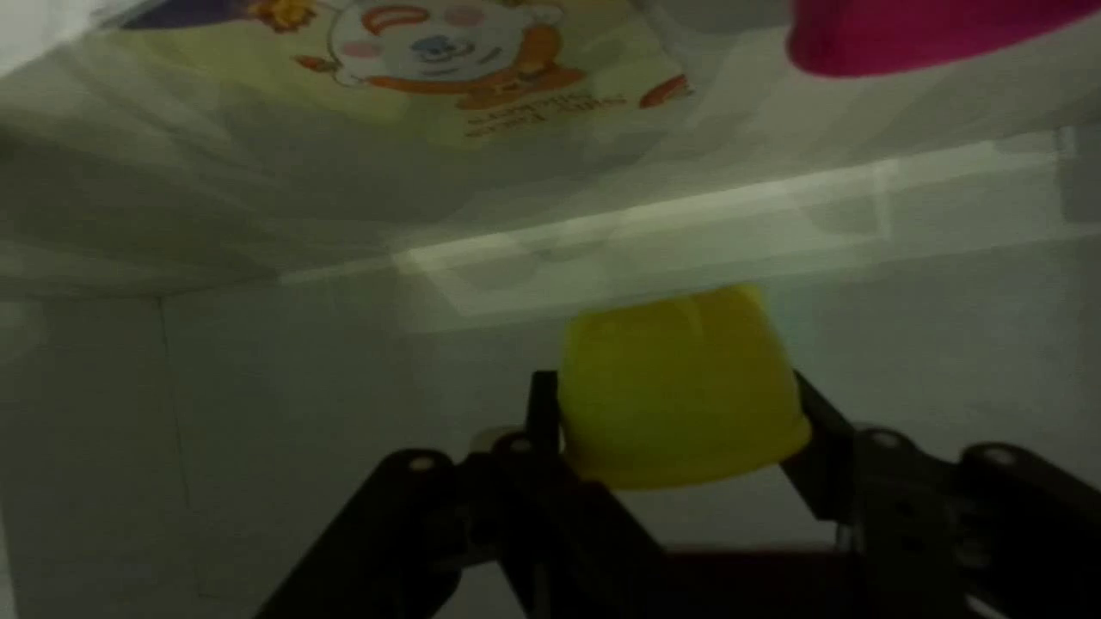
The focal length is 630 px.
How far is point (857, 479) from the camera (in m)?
0.11
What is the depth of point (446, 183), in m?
0.34
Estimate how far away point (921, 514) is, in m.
0.09
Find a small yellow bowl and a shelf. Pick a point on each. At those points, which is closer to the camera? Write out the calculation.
Small yellow bowl: at (674, 375), depth ~ 13.1 cm
Shelf: at (258, 186), depth ~ 29.7 cm
Comparison: 13.1 < 29.7
Closer: small yellow bowl
